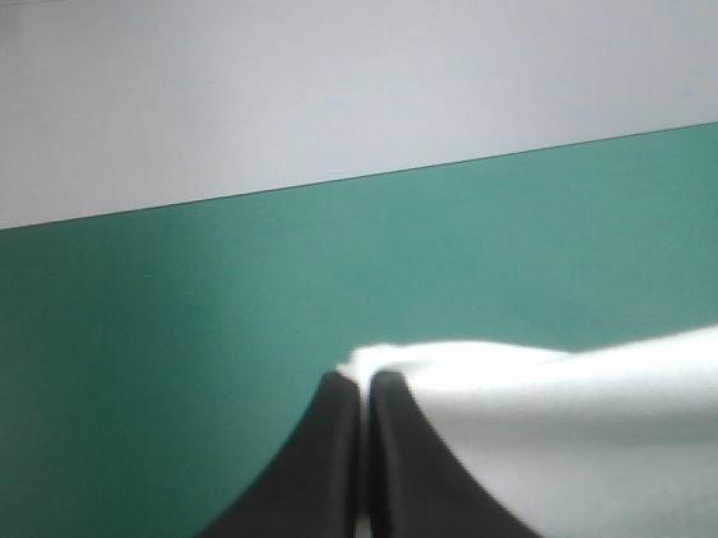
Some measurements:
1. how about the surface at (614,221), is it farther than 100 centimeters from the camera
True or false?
False
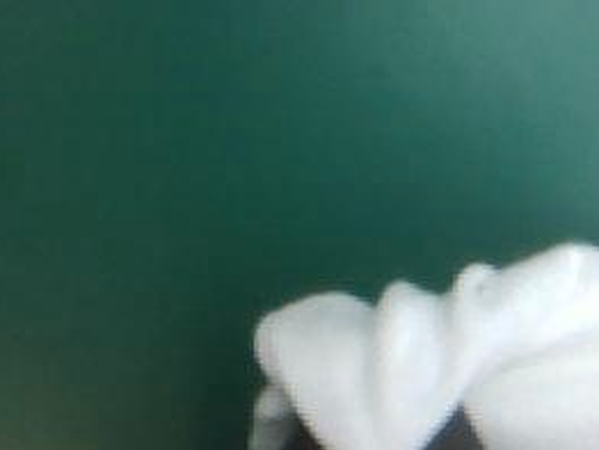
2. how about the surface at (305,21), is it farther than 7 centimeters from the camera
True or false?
True
